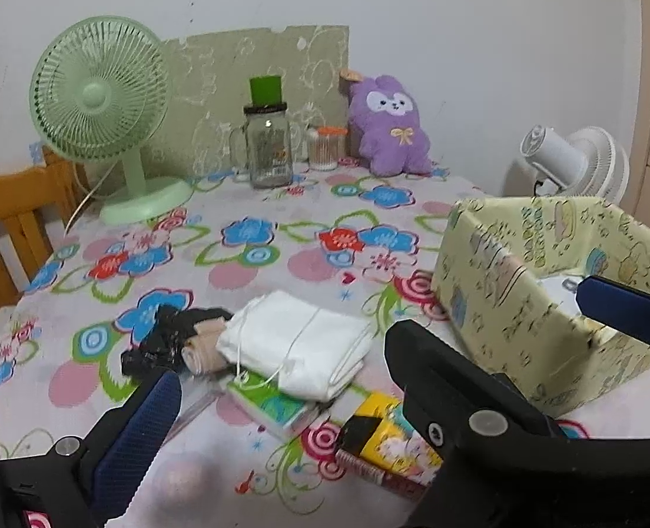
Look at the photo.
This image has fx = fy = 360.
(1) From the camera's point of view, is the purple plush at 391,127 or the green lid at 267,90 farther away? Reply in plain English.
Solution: The purple plush, it's more distant.
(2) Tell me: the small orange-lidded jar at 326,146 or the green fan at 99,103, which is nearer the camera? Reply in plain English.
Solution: It's the green fan.
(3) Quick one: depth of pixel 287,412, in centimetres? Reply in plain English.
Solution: Roughly 20.4 cm from the viewpoint.
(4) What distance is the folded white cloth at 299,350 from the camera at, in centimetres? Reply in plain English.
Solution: It's 20.7 cm away.
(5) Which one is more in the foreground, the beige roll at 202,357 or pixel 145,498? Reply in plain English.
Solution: Pixel 145,498, I think.
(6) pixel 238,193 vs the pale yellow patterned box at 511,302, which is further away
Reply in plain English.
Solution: That would be pixel 238,193.
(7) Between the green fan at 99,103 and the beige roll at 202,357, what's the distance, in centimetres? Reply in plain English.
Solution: The distance is about 37.3 cm.
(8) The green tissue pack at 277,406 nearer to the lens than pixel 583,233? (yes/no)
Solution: Yes.
